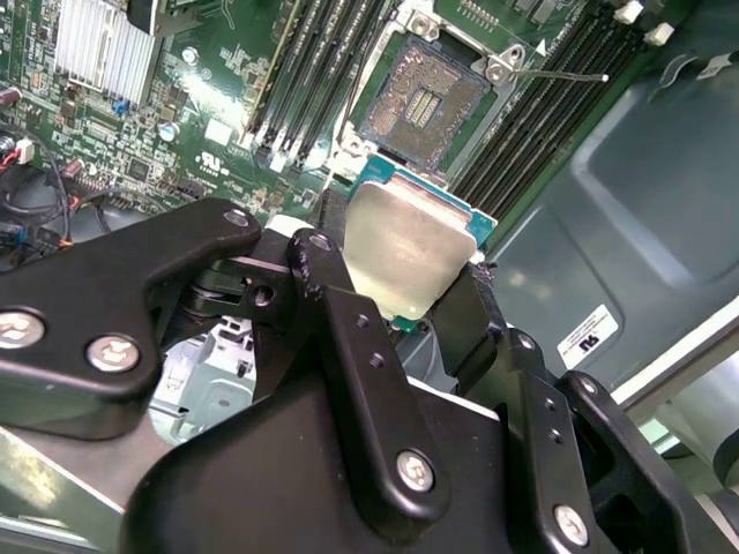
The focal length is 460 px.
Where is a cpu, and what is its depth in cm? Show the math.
Location: (407, 247)
Opposite edges: (346, 214), (456, 277)
Size in pixels = sqrt((456 - 346)^2 + (277 - 214)^2) = 127 px
Actual size ≈ 4.1 cm
Distance = focal length * actual size / size in pixels = 460 * 4.1 / 127 = 14.9 cm
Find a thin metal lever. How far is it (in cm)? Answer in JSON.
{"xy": [566, 77], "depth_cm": 23.7}
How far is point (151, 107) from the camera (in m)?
0.25
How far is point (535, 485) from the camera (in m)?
0.07
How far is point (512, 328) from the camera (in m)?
0.12
